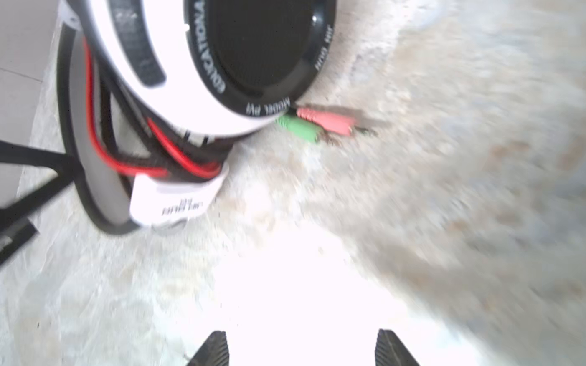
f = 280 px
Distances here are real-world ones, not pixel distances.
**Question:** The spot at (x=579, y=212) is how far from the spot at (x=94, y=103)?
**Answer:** Roughly 21.4 centimeters

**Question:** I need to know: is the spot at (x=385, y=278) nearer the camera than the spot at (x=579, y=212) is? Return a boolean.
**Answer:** False

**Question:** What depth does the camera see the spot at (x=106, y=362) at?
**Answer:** Roughly 24.3 centimeters

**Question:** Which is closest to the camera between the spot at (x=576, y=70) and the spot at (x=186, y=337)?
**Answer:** The spot at (x=576, y=70)

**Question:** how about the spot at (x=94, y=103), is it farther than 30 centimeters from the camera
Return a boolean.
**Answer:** False

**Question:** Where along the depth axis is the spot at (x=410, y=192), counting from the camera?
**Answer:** Roughly 12.6 centimeters

